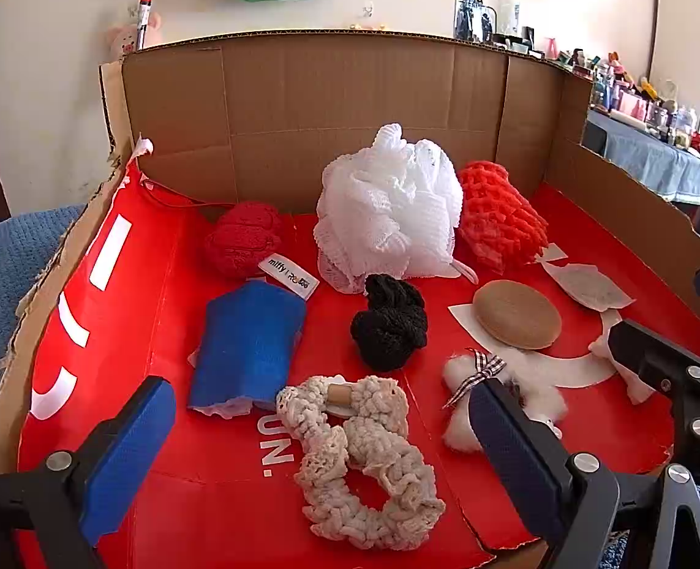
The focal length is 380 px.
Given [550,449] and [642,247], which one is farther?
[642,247]

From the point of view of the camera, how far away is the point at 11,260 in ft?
0.702

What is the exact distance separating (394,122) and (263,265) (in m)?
0.142

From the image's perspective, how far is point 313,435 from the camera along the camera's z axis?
124 mm

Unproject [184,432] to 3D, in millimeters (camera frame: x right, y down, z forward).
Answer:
(-66, 60, 134)

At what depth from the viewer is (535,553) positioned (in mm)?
91

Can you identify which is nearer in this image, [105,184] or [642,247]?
[105,184]

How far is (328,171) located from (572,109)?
228 millimetres

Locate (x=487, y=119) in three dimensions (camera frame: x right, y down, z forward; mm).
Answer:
(113, -131, 271)

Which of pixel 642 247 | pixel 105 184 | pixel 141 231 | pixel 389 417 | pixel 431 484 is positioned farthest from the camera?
pixel 642 247

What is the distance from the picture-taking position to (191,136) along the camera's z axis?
0.225 metres

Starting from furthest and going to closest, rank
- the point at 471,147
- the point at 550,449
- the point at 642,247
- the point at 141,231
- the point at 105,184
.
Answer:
the point at 471,147, the point at 642,247, the point at 141,231, the point at 105,184, the point at 550,449

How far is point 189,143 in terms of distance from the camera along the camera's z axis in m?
0.227

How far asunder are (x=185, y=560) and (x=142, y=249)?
16.3cm

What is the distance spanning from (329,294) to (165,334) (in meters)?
0.092

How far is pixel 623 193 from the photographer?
0.759 feet

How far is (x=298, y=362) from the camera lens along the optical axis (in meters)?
0.173

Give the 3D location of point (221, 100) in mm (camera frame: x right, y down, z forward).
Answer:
(-82, -121, 216)

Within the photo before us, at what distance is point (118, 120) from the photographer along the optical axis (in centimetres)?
18.6

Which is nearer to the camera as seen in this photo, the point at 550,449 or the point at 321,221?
the point at 550,449

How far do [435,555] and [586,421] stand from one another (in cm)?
10.3

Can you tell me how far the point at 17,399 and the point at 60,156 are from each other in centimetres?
137.8

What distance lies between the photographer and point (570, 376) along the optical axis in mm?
173
